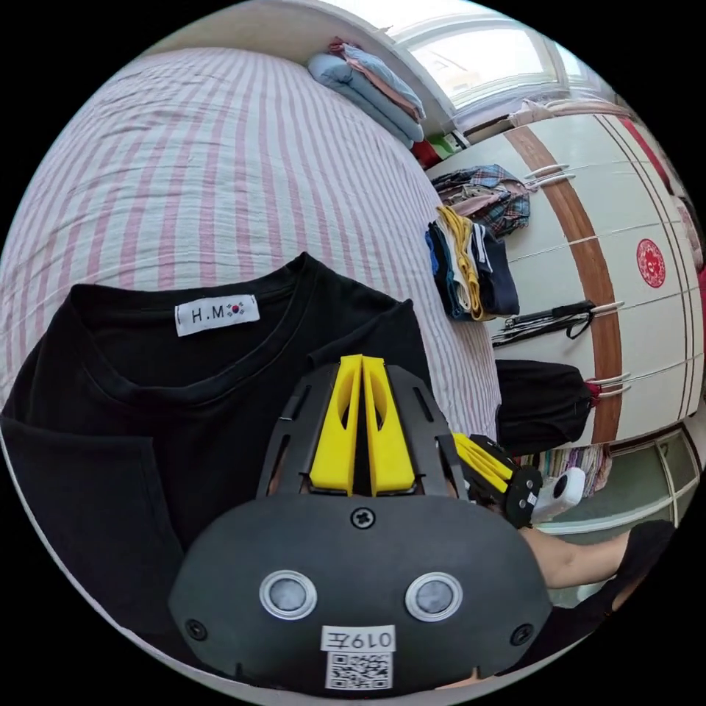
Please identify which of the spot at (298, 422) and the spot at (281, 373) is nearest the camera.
spot at (298, 422)
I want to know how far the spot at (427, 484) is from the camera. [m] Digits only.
0.058
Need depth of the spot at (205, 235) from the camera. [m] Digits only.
0.122
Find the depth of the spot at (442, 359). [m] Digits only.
0.364
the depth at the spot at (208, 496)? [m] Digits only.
0.099
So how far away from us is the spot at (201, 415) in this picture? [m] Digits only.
0.108
